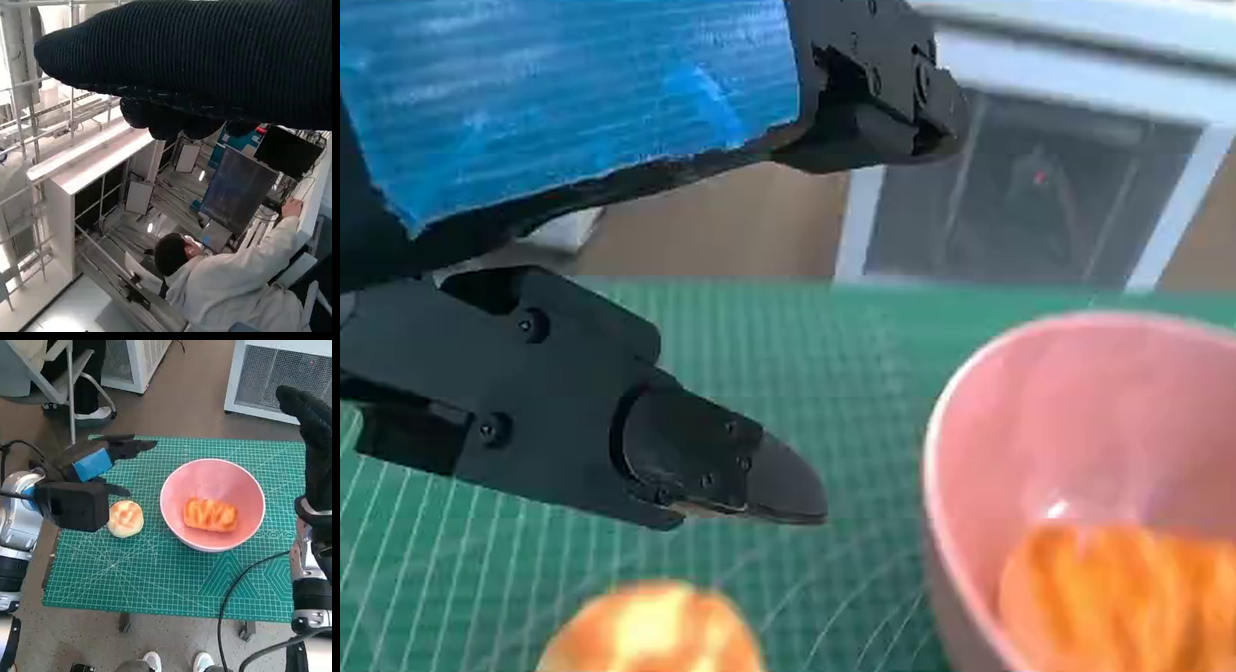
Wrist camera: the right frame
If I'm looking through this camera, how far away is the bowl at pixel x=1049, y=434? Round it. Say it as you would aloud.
Twenty-nine centimetres

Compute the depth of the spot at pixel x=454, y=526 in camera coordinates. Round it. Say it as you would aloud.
Twenty-nine centimetres

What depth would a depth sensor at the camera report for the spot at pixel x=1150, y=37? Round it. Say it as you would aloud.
Ninety-four centimetres

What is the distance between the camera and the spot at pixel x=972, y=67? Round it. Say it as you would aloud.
One hundred centimetres

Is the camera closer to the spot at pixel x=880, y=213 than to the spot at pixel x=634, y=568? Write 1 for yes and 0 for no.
0

